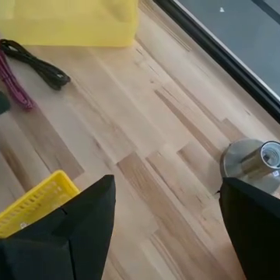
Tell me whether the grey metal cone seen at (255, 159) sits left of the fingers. No
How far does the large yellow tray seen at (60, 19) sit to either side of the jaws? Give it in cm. Left by 15.9cm
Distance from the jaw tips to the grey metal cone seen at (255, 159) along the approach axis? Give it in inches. Around 9.3in
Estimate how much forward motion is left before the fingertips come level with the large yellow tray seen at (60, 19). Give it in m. Around 0.384m
